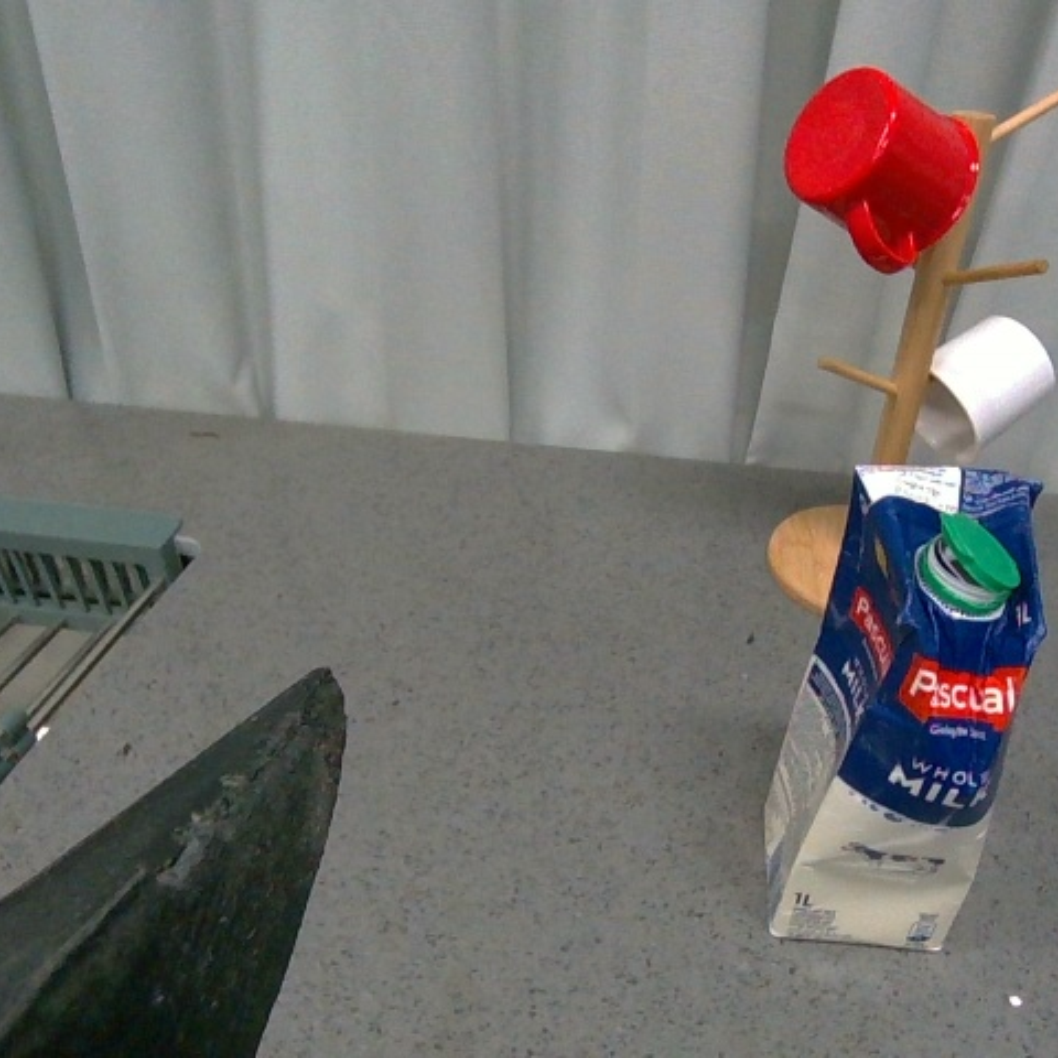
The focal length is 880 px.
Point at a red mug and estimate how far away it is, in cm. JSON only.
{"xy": [878, 166], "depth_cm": 39.6}
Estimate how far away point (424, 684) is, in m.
0.491
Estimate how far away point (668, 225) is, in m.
0.622
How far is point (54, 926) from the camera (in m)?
0.062
